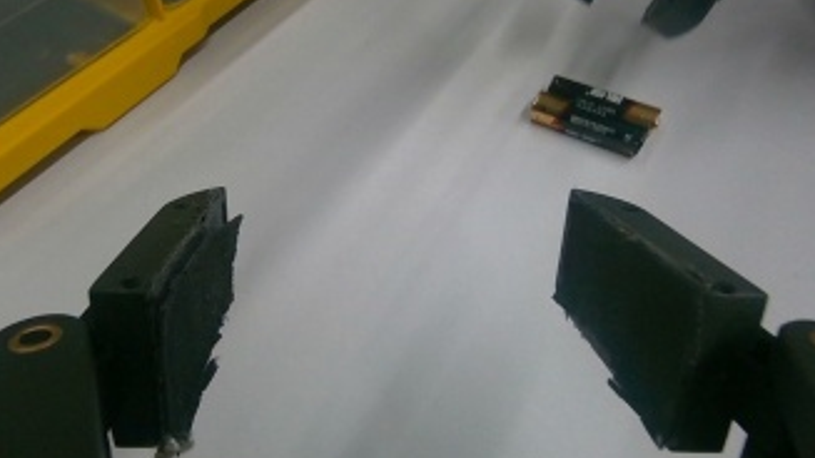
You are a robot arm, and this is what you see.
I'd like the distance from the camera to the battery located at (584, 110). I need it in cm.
Roughly 24.6cm.
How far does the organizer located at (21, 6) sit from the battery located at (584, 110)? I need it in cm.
Looks like 24.2cm.
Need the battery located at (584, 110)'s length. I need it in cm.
Around 5.0cm, longest side.
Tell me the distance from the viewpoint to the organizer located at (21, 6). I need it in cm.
The organizer located at (21, 6) sits about 21.2cm away.
